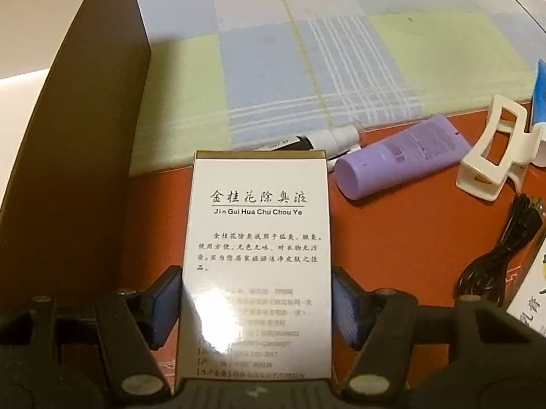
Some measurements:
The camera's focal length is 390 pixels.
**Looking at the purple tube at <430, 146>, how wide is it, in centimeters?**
Around 3.1 cm across.

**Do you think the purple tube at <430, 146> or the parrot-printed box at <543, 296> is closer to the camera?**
Should be the parrot-printed box.

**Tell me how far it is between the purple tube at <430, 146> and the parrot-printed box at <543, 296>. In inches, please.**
Approximately 4.9 in.

